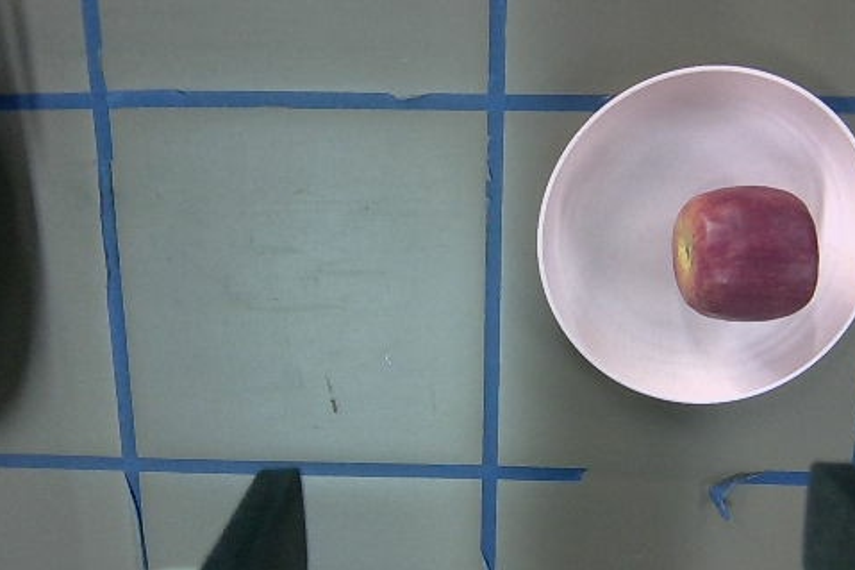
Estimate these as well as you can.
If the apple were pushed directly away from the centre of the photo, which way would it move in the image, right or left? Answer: right
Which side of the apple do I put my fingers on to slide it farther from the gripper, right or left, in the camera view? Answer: left
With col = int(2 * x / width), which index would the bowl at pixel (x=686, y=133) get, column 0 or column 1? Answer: column 1
